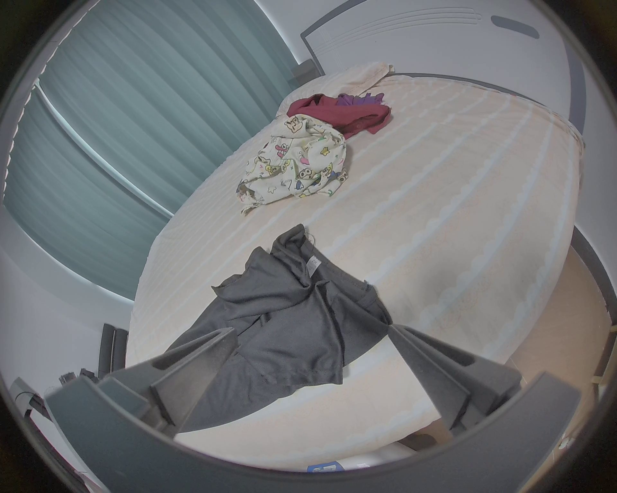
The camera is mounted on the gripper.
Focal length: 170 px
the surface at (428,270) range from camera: 17.0 cm
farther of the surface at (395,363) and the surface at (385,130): The surface at (385,130)
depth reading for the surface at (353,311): 17.9 cm
